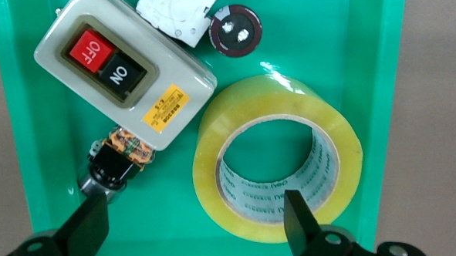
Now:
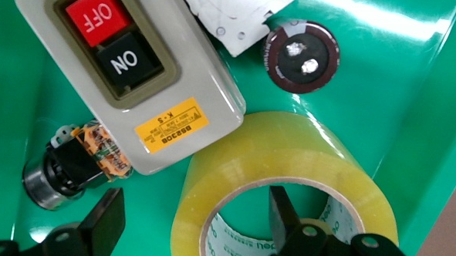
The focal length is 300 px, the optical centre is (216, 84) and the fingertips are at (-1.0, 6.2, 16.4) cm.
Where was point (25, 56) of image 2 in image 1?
[51, 99]
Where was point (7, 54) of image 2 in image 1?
[40, 102]
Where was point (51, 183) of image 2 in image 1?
[100, 183]
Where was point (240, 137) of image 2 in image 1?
[221, 103]
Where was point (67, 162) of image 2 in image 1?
[106, 164]
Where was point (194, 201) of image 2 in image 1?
[202, 158]
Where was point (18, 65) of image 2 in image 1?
[49, 108]
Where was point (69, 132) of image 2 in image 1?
[100, 143]
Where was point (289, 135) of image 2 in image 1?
[255, 89]
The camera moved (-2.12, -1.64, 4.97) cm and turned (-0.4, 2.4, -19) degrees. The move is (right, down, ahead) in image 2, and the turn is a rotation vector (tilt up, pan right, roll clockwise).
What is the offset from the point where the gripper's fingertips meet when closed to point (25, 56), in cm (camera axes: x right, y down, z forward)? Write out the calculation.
Same point in image 1: (51, 99)
Lens distortion: small
Corrected for the turn = (51, 99) rotated by (0.4, -2.4, 19) degrees = (39, 39)
Parallax in y = 39 - 56 = -17 px
Pixels from centre = 39 - 84 = -45 px
Depth = (focal length * move down - pixels from centre * move ahead) / parallax = (300 * (-1.64) - (-45) * 4.97) / (-17) = (-492 - (-223.65)) / (-17) = -268.35 / (-17) = 15.8 cm
Right of the camera = (x - centre x) * depth / focal length = (25 - 216) * 15.8 / 300 = -10.1 cm
Down from the camera = (y - centre y) * depth / focal length = (56 - 84) * 15.8 / 300 = -1.5 cm
Offset = (right, down, depth) - fingertips = (-10.1, -1.5, 15.8) - (-1.0, 6.2, 16.4) = (-9.1, -7.7, -0.6) cm
If I closed now, would that point be between the fingertips? no
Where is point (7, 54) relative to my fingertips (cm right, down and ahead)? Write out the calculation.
Same point in image 1: (40, 102)
Lens distortion: small
Corrected for the turn = (40, 102) rotated by (0.4, -2.4, 19) degrees = (27, 38)
Parallax in x = 27 - 7 = 20 px
Pixels from centre = 27 - 216 = -189 px
Depth = (focal length * move right - pixels from centre * move ahead) / parallax = (300 * (-2.12) - (-189) * 4.97) / 20 = (-636 - (-939.33)) / 20 = 303.33 / 20 = 15.2 cm
Right of the camera = (x - centre x) * depth / focal length = (7 - 216) * 15.2 / 300 = -10.6 cm
Down from the camera = (y - centre y) * depth / focal length = (54 - 84) * 15.2 / 300 = -1.5 cm
Offset = (right, down, depth) - fingertips = (-10.6, -1.5, 15.2) - (-1.0, 6.2, 16.4) = (-9.6, -7.7, -1.2) cm
If I closed now, would that point be between the fingertips? no
